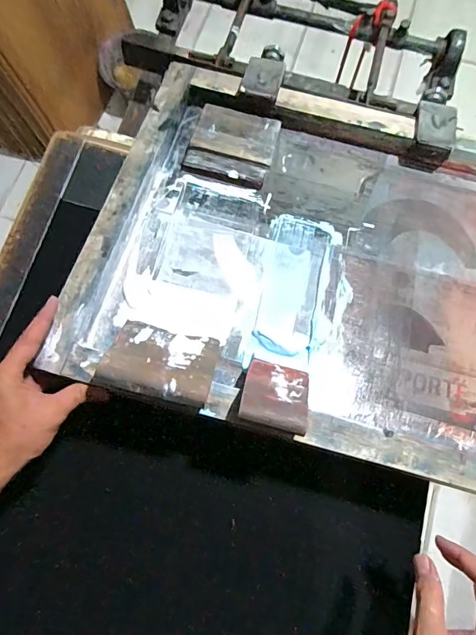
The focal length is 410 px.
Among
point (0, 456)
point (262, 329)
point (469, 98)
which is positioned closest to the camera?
point (0, 456)

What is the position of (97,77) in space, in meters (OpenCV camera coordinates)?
(-0.491, -0.839, 1.464)

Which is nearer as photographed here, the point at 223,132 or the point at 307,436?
the point at 307,436

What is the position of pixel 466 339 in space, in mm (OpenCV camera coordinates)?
(274, 27, 495)

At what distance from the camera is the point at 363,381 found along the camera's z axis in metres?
0.47

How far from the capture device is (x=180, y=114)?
590 mm

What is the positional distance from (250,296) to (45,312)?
0.23 metres

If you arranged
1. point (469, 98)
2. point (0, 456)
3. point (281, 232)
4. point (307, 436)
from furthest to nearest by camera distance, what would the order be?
point (469, 98)
point (281, 232)
point (307, 436)
point (0, 456)

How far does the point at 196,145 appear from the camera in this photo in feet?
1.84

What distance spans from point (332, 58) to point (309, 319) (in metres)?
1.55

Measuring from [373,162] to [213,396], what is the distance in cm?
41.0

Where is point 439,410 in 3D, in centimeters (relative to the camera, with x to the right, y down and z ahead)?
(22.7, 10.5, 46.3)

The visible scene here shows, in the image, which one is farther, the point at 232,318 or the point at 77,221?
the point at 77,221

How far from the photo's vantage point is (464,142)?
56.7 cm

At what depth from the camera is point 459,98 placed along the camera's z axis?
5.215ft

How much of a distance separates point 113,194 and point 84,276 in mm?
115

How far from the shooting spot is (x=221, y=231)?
534mm

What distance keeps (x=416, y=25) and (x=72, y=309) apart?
201.8 cm

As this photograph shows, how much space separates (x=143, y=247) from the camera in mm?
514

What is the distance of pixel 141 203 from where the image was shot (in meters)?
0.53

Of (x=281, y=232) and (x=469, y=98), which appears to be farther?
(x=469, y=98)

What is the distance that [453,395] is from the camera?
1.548ft

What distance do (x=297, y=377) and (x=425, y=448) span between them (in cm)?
14.5
